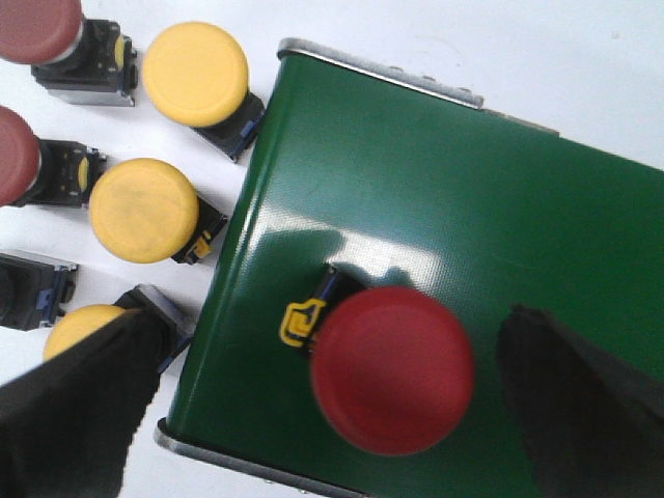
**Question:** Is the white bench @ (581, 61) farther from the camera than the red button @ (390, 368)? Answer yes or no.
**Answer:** Yes.

